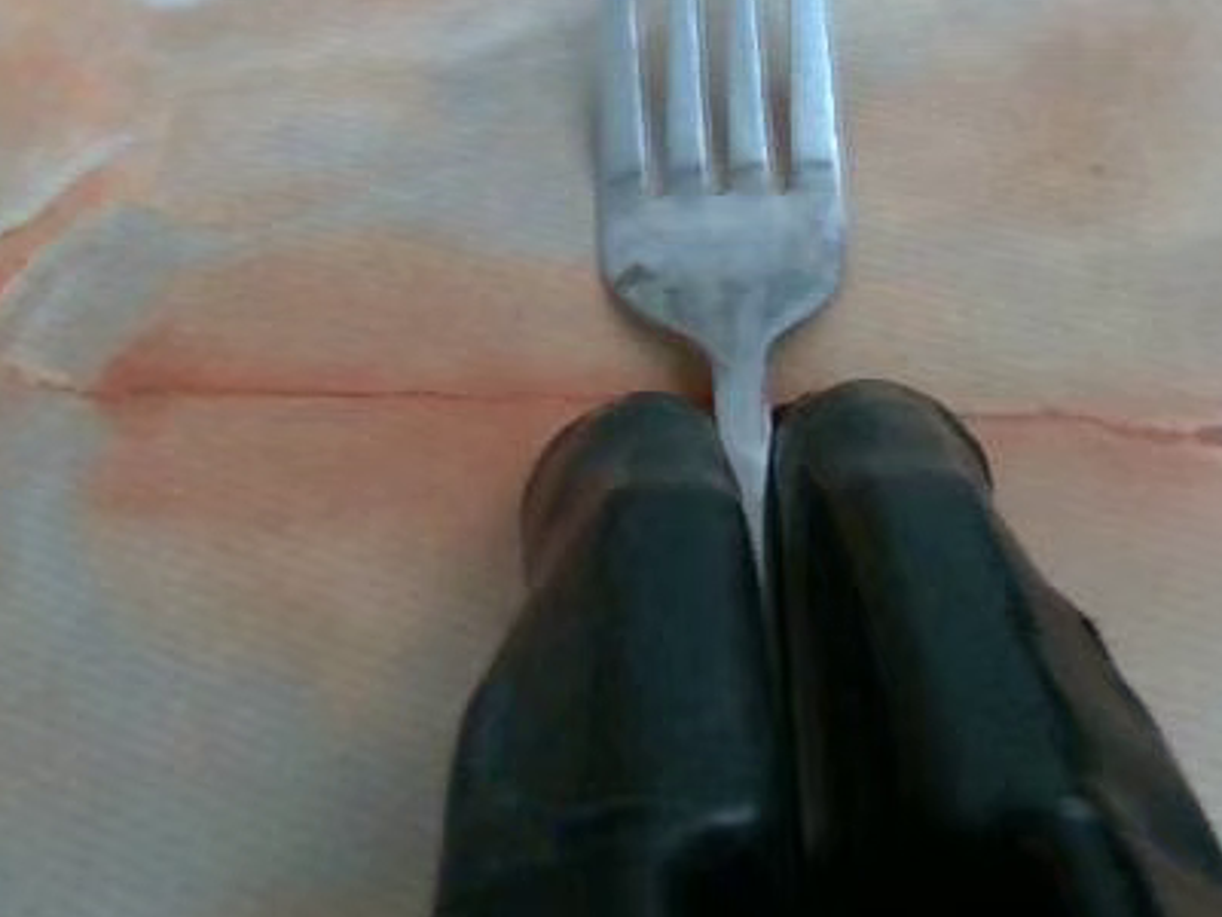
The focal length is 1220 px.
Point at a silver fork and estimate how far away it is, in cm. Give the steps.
Pixel: (719, 249)
Opposite edges: (600, 216), (841, 201)
Span in the image = sqrt((841 - 600)**2 + (216 - 201)**2) = 241 px
Real span ~ 2.5 cm
Depth = focal length * real span / span in the image = 1220 * 2.5 / 241 = 12.7 cm
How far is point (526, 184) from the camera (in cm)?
13.0
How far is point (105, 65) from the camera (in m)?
0.15
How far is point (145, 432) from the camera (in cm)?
11.7
